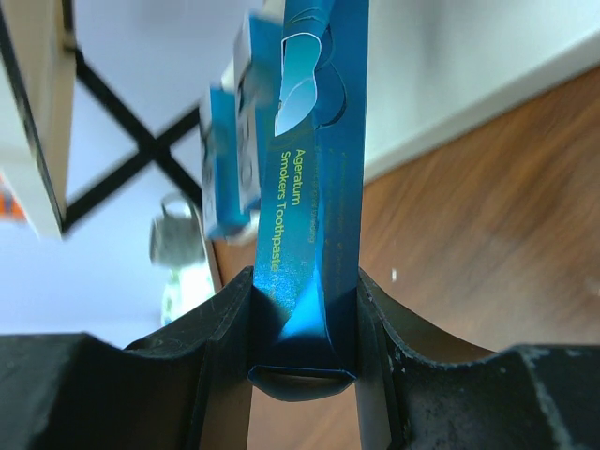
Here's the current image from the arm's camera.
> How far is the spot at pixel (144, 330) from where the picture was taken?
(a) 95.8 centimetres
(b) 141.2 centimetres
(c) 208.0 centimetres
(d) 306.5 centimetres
(a)
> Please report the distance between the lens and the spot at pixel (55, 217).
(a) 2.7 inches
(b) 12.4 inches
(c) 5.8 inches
(b)
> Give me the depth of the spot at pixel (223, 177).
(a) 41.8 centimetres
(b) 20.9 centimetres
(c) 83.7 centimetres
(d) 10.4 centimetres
(a)
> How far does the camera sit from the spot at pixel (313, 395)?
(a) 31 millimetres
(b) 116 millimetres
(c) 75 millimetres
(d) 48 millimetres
(b)
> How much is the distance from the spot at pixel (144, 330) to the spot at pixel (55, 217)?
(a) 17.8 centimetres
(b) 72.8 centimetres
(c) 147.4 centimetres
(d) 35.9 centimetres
(b)
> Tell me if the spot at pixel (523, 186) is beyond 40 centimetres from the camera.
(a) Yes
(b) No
(b)
